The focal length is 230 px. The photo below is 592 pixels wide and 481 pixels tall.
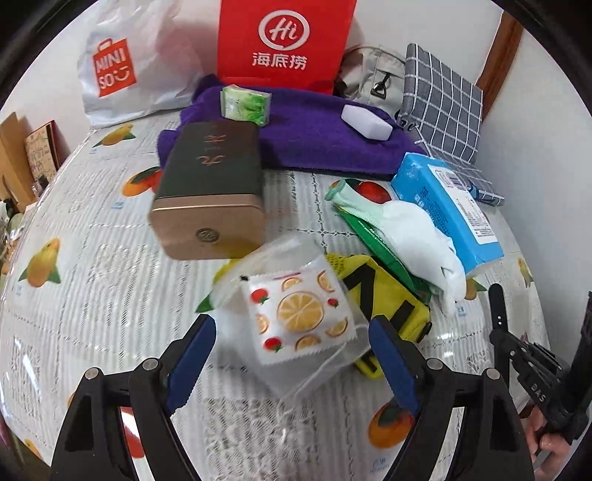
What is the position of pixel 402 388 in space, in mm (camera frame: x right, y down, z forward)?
(41, 49, 67)

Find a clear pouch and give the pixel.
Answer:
(296, 315)

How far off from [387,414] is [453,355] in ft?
0.31

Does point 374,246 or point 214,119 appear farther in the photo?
point 214,119

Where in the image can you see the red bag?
(283, 41)

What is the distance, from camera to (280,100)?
1.101 ft

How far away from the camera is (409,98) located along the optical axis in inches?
11.70

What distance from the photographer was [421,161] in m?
0.22

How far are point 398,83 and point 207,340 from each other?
515 mm

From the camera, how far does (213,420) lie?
4.60 inches

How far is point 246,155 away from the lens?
0.16m

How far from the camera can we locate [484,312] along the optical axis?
199 millimetres

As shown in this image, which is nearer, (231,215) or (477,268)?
(231,215)

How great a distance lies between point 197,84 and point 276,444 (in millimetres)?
498

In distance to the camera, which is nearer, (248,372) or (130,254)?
(248,372)

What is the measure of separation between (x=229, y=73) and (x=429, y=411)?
19.25 inches

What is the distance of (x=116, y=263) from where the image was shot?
0.16 metres

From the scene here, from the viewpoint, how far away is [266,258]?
0.538 ft

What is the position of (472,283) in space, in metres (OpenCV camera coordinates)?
(0.226, 0.034, 0.218)
